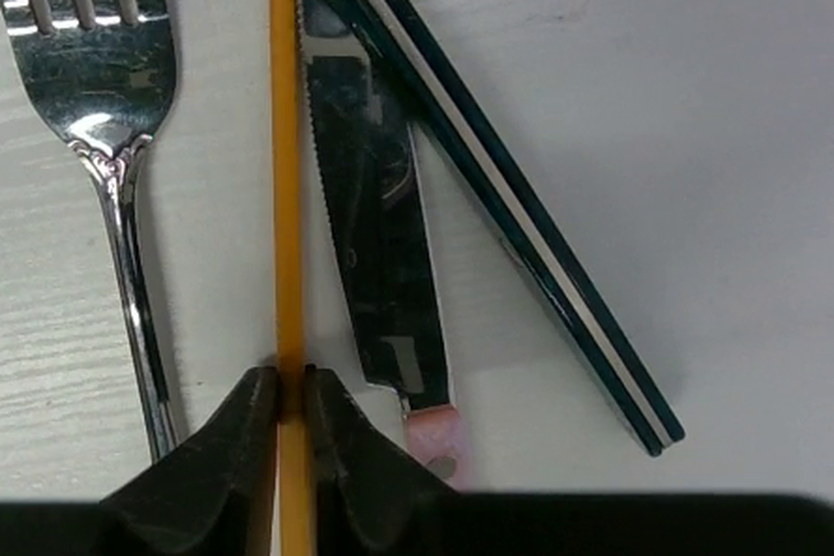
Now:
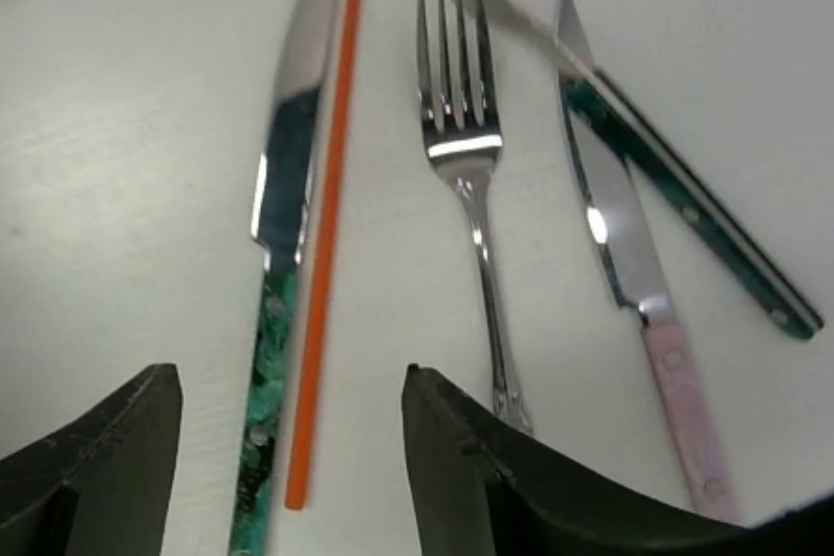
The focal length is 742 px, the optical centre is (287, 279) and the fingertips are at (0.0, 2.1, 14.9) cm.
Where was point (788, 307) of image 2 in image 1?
[632, 407]
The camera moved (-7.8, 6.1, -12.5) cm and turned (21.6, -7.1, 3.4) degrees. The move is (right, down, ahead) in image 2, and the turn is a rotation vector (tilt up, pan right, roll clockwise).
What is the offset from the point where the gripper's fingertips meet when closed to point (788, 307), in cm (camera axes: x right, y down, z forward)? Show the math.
Same point in image 1: (632, 407)
Lens distortion: small
With the camera's turn undone = (632, 407) rotated by (-21.6, 7.1, -3.4) degrees = (837, 725)
Shift in y = 725 − 307 = 418 px
Pixels from centre = 725 − 279 = 446 px
Depth = (focal length × move down − pixels from centre × move ahead) / shift = (742 × 6.1 − 446 × (-12.5)) / 418 = (4526.2 − (-5575)) / 418 = 10101.2 / 418 = 24.2 cm
Right of the camera ≈ 16.6 cm
Down from the camera ≈ 0.9 cm
From the fingertips = (right, down, depth) − fingertips = (16.6, 0.9, 24.2) − (0.0, 2.1, 14.9) = (16.6, -1.2, 9.3) cm
Between the fingers? no
